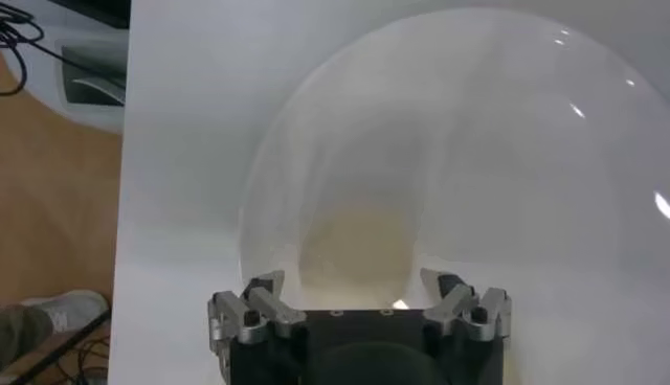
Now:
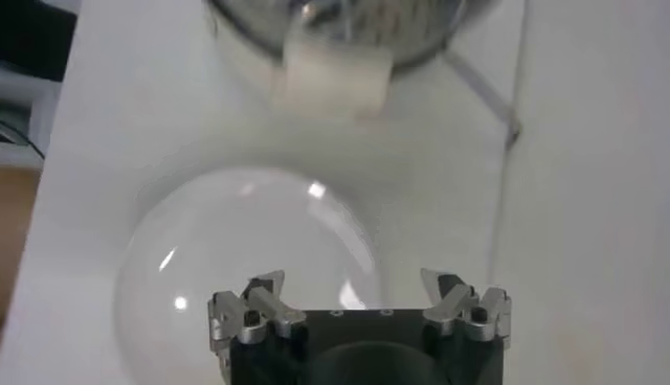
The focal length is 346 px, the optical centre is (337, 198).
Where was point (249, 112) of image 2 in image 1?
out of view
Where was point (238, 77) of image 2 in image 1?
out of view
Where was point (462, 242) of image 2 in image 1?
out of view
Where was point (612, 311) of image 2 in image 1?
out of view
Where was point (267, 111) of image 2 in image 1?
out of view
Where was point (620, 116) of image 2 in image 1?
out of view
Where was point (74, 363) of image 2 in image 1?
[205, 354]
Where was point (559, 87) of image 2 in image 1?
out of view
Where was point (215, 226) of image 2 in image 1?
[390, 134]
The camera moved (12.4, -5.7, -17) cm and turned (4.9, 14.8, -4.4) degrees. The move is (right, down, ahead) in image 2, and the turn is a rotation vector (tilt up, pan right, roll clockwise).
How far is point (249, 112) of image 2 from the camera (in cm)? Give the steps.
Match in image 1: out of view, so can't triangulate
Depth by eye ≈ 43.8 cm
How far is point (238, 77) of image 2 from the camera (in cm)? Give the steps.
Match in image 1: out of view, so can't triangulate
Depth by eye ≈ 43.6 cm
